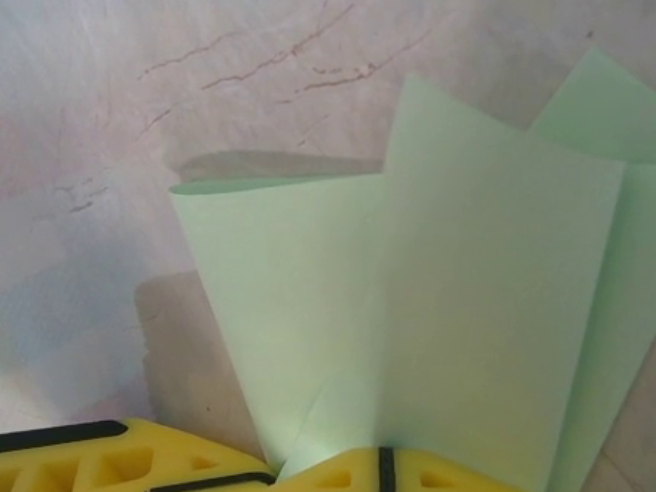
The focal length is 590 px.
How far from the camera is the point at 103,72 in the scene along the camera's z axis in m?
0.099

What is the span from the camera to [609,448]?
6.6cm

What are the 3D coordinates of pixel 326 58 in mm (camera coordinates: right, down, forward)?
(0, -22, 70)

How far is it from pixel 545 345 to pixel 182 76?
63 millimetres

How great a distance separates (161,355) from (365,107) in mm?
78

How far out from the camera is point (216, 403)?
0.119 meters

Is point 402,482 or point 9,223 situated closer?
point 402,482

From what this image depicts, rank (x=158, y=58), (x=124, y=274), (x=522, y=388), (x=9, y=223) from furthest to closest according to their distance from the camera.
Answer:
1. (x=9, y=223)
2. (x=124, y=274)
3. (x=158, y=58)
4. (x=522, y=388)

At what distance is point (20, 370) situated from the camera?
0.183m

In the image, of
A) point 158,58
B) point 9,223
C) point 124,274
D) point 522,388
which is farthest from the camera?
point 9,223

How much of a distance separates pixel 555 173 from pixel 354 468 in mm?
49

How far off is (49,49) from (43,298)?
68 millimetres

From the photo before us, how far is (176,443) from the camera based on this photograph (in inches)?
4.71

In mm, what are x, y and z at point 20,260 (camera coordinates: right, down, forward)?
(-75, 4, 150)

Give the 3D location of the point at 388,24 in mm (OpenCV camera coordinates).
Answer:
(7, -24, 64)

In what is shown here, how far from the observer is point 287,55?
0.242 ft

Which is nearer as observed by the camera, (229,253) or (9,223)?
(229,253)

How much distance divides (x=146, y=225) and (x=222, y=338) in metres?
0.025

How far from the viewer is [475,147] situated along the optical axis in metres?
0.062

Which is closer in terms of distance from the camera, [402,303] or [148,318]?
[402,303]

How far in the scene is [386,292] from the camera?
77mm

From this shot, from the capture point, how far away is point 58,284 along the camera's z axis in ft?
0.464
